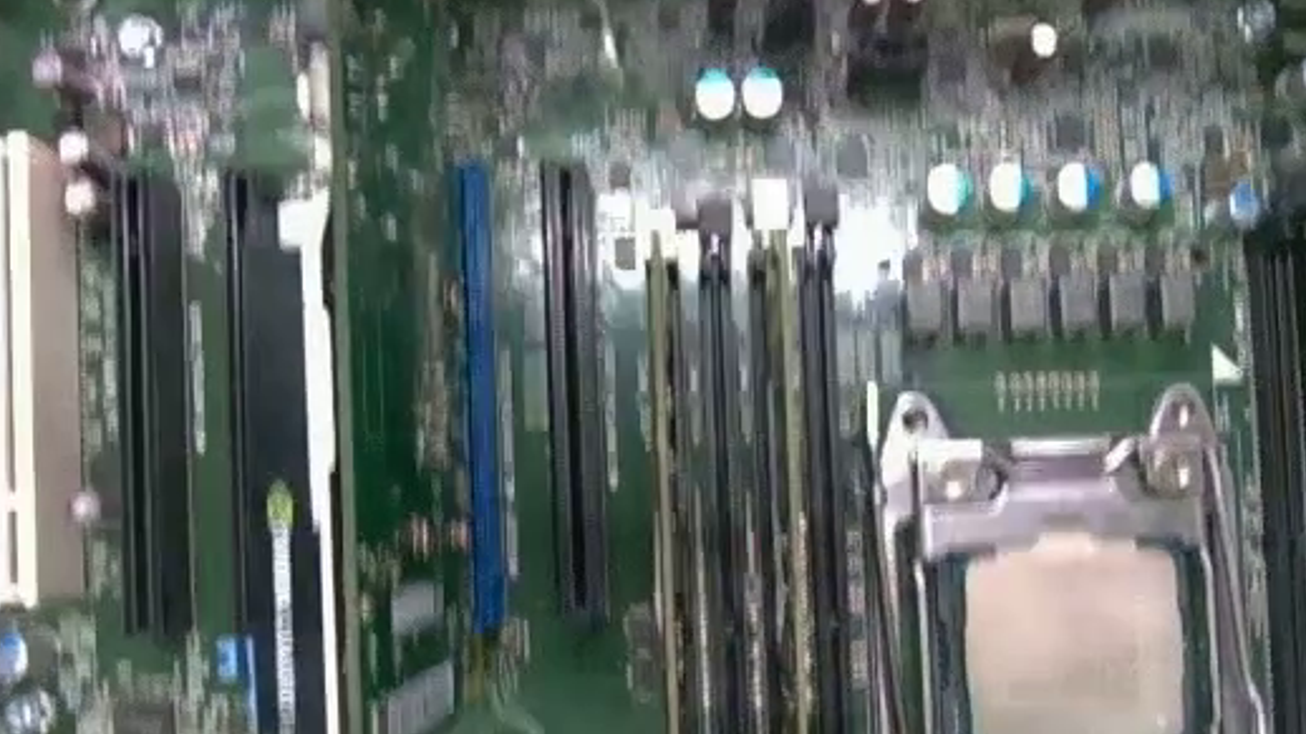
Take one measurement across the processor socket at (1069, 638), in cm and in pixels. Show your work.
Physical span ≈ 7.2 cm
Endpoints: (892, 643), (1245, 634)
Span in pixels = √((1245 - 892)² + (643 - 634)²) = 353 px
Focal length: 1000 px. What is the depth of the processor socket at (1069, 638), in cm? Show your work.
Distance from the camera = focal length × physical span / span in pixels = 1000 × 7.2 / 353 = 20.4 cm
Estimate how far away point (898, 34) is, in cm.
20.4
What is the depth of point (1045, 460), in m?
0.200
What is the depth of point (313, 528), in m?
0.128
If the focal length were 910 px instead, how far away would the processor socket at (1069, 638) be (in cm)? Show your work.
Distance from the camera = focal length × physical span / span in pixels = 910 × 7.2 / 353 = 18.6 cm
